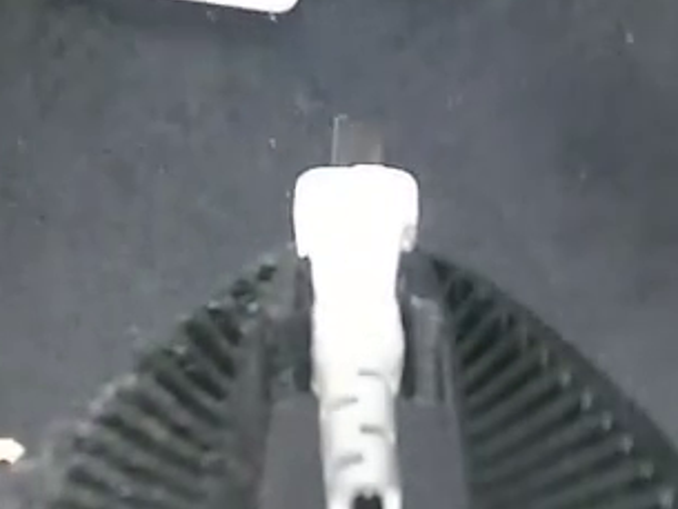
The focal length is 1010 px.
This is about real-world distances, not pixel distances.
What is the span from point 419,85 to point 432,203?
0.026 m

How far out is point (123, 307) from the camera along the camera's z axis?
0.219m

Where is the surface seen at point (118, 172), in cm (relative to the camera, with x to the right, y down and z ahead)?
(-4.4, -1.7, 20.4)

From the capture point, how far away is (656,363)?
0.221m

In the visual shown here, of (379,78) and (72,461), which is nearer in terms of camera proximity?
(72,461)

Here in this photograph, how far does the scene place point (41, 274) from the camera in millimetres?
216

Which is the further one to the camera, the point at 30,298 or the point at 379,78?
the point at 30,298

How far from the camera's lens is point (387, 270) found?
0.424ft

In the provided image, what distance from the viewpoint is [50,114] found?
0.198m

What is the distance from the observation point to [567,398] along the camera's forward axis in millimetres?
101

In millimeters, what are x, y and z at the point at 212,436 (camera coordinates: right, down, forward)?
(-12, 17, 98)

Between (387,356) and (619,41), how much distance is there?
9.4cm

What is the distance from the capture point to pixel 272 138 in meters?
0.198

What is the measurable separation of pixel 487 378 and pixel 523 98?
98mm

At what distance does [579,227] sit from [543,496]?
122mm

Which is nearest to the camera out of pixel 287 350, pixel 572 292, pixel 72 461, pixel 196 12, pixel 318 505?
pixel 72 461

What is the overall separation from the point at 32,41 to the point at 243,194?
0.049m

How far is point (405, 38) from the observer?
0.187m

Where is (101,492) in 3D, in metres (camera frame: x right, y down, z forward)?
(-0.020, 0.020, 0.092)

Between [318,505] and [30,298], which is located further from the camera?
[318,505]

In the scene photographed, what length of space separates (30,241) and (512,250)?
0.325 ft

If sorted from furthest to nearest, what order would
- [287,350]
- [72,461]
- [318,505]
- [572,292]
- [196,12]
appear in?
[318,505], [572,292], [196,12], [287,350], [72,461]

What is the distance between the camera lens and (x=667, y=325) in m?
0.216
